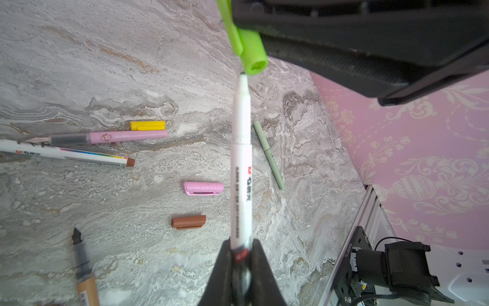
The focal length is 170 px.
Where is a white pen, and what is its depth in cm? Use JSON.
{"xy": [240, 201], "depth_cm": 7.9}
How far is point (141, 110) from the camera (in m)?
0.233
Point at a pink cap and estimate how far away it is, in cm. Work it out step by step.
Position in the image: (196, 188)
Edges: (184, 188), (223, 188)
Size in pixels = 223 - 184 = 39 px
Real size ≈ 5.7 cm
Depth = focal length · real size / size in pixels = 170 · 5.7 / 39 = 24.8 cm
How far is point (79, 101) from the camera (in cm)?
19.5
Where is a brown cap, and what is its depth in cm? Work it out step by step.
Position in the image: (187, 222)
Edges: (171, 224), (205, 221)
Size in pixels = √((205 - 171)² + (224 - 221)²) = 34 px
Real size ≈ 4.2 cm
Depth = focal length · real size / size in pixels = 170 · 4.2 / 34 = 21.0 cm
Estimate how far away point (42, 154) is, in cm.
16.1
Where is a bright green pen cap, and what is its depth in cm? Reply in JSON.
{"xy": [245, 39], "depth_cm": 7.3}
